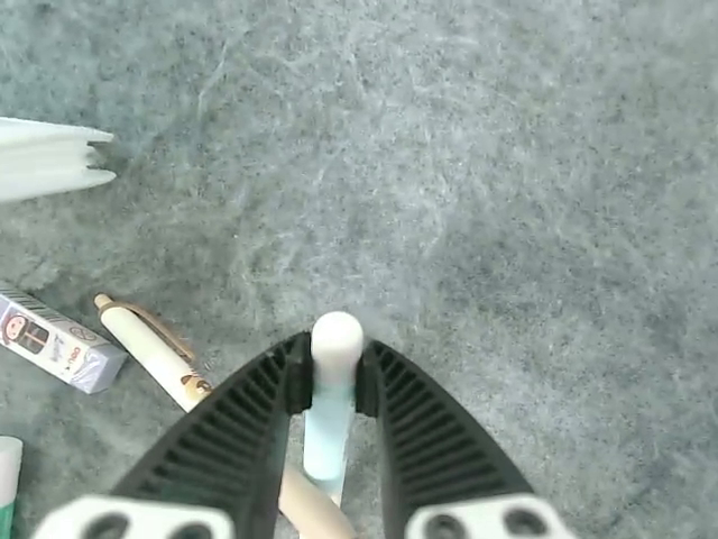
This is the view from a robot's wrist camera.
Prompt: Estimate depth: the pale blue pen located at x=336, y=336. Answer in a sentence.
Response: From the lens, the pale blue pen located at x=336, y=336 is about 125 millimeters away.

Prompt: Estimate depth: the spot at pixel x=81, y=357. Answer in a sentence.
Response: From the lens, the spot at pixel x=81, y=357 is about 187 millimeters away.

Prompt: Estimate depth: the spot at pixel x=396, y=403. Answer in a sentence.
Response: From the lens, the spot at pixel x=396, y=403 is about 109 millimeters away.

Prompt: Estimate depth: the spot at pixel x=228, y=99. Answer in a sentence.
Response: From the lens, the spot at pixel x=228, y=99 is about 203 millimeters away.

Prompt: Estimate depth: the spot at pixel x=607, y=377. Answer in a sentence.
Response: From the lens, the spot at pixel x=607, y=377 is about 196 millimeters away.

